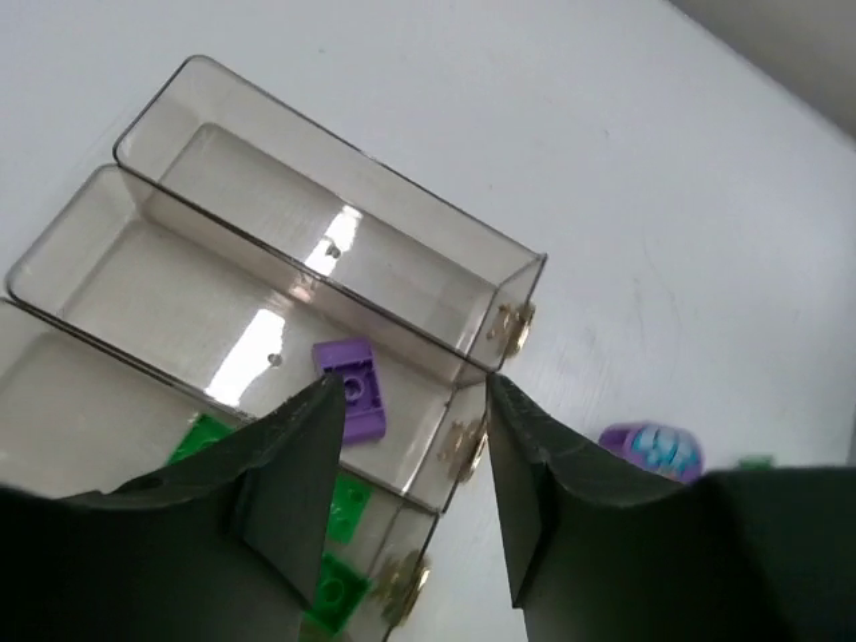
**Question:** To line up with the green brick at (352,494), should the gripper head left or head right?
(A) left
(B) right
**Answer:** A

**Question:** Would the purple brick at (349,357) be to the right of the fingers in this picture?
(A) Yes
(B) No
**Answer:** B

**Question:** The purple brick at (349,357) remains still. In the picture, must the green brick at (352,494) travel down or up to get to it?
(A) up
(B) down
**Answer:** A

